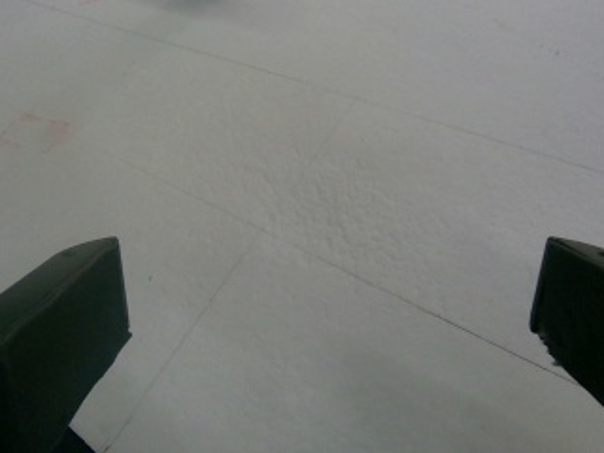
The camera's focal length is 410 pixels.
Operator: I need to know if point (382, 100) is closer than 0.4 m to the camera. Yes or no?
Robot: Yes
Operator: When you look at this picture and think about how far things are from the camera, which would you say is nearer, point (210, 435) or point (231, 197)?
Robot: Point (210, 435)
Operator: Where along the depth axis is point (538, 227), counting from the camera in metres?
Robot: Approx. 0.173 m
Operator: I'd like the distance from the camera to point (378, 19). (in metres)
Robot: Approx. 0.257 m
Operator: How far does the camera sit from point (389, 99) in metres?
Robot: Approx. 0.222 m
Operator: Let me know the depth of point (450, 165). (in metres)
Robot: Approx. 0.195 m
